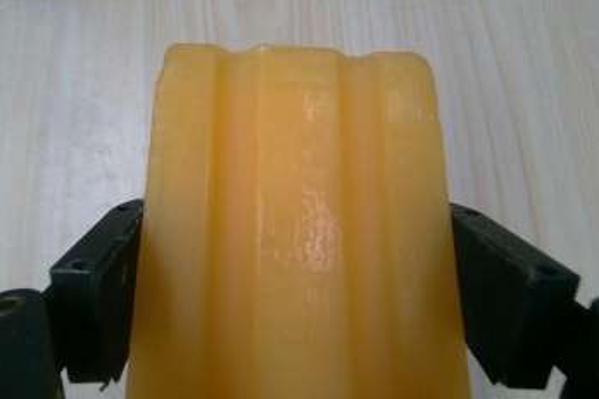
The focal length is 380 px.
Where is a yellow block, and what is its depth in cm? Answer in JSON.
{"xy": [297, 304], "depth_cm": 7.5}
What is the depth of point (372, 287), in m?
0.076
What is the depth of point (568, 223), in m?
0.174
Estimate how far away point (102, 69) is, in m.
0.193
